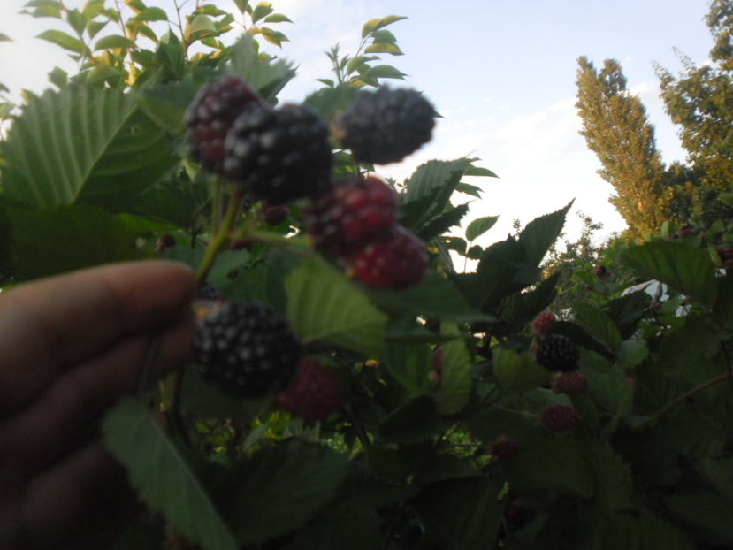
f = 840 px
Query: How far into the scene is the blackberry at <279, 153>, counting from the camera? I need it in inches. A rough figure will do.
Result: 7 inches, roughly.
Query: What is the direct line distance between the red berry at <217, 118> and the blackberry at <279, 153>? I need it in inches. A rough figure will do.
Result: Around 1 inch, point to point.
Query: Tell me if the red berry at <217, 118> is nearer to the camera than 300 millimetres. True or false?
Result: True.
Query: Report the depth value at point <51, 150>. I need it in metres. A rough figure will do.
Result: 0.24 metres, roughly.
